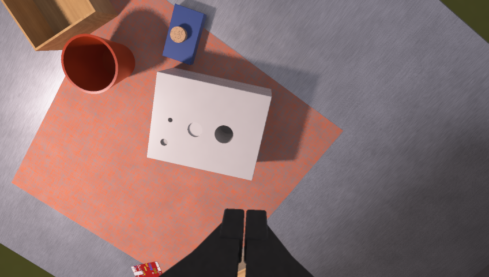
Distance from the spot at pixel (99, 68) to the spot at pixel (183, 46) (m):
0.134 metres
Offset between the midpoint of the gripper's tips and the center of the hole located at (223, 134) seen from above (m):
0.062 metres
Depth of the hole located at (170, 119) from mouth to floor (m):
0.006 metres
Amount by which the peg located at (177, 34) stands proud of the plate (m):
0.011 metres
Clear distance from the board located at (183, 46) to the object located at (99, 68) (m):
0.047 metres
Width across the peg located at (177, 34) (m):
0.021 metres
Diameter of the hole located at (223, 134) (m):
0.026 metres
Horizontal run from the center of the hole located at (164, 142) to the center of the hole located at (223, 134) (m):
0.085 metres
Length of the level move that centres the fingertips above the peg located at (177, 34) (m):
0.147 metres
